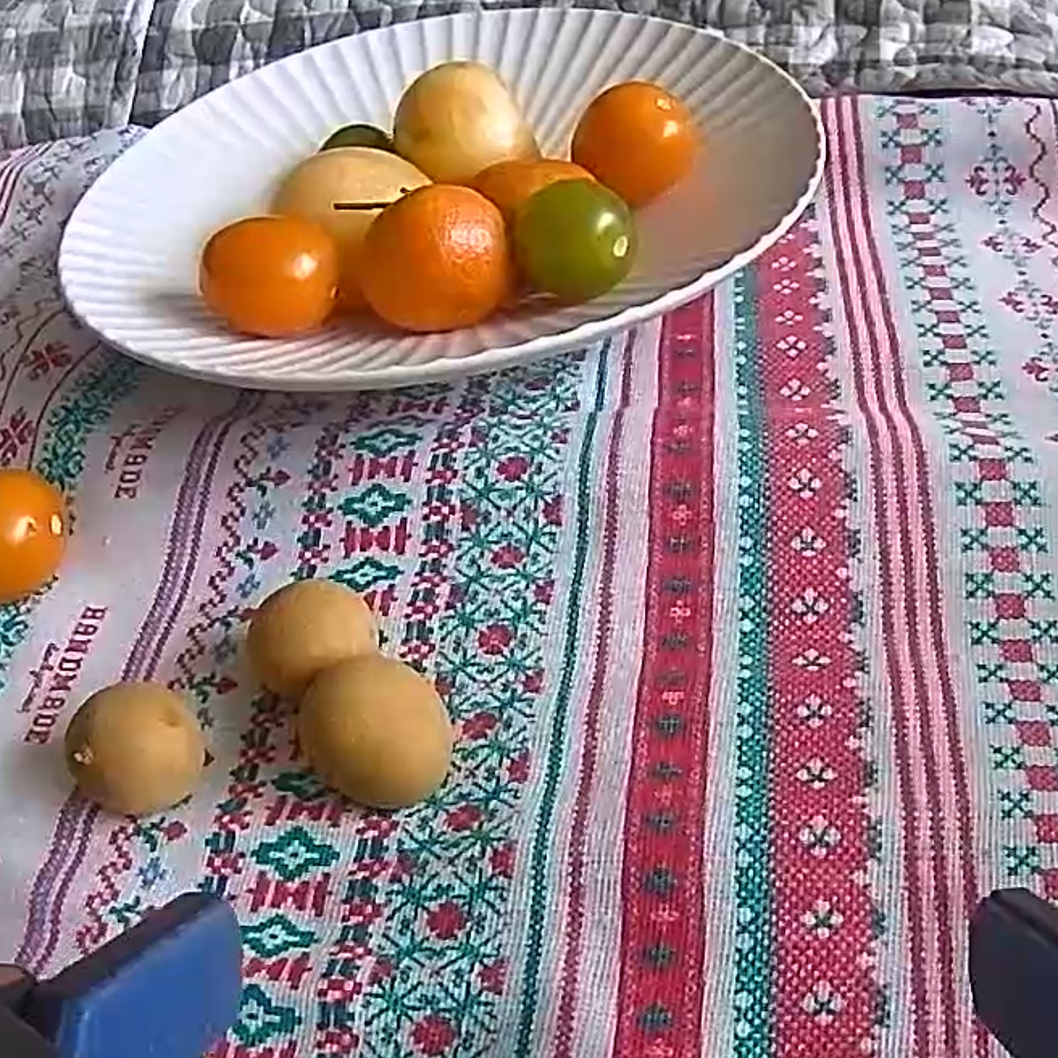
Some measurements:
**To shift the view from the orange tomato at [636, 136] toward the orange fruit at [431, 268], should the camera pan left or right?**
left

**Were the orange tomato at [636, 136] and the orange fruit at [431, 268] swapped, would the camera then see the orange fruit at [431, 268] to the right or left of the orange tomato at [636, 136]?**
right

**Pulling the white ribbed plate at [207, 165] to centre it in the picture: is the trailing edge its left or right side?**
left

